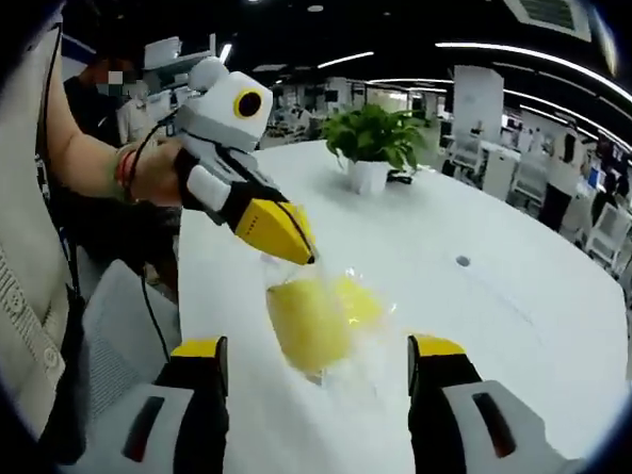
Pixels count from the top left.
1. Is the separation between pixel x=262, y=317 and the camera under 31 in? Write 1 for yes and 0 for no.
1
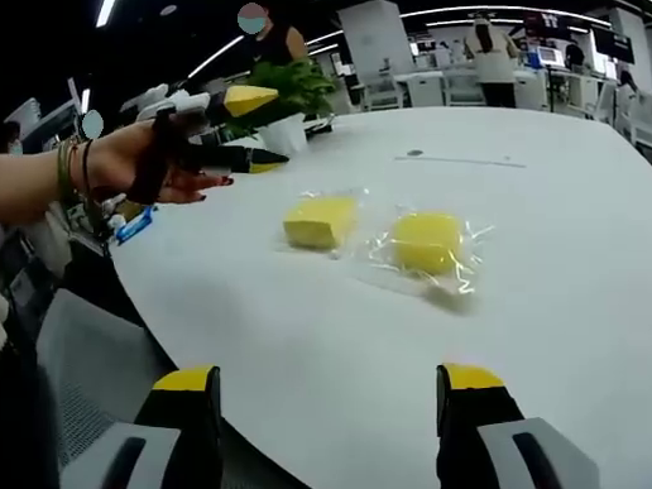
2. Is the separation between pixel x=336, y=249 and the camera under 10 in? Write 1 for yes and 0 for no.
0
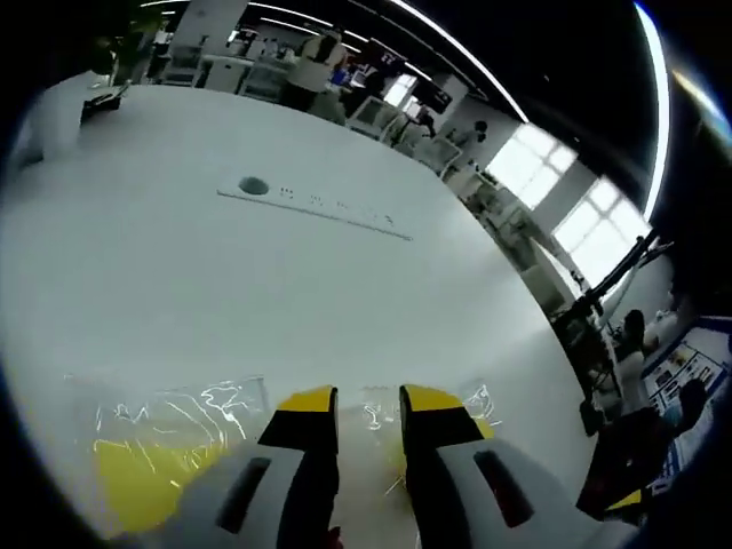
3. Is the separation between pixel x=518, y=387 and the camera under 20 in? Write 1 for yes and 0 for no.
1
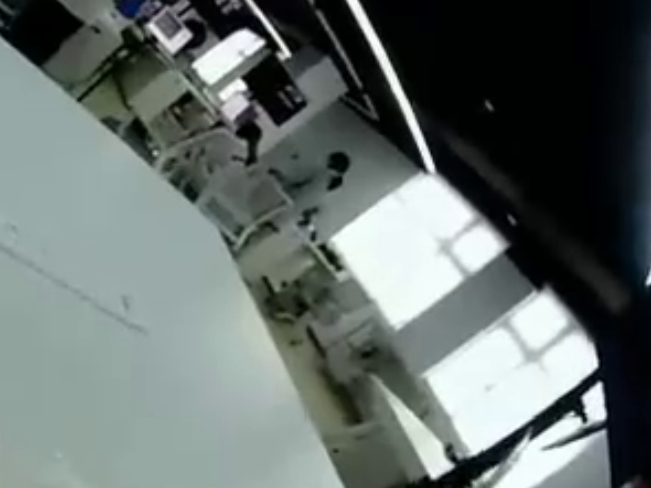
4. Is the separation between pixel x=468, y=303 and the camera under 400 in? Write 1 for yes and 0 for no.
1
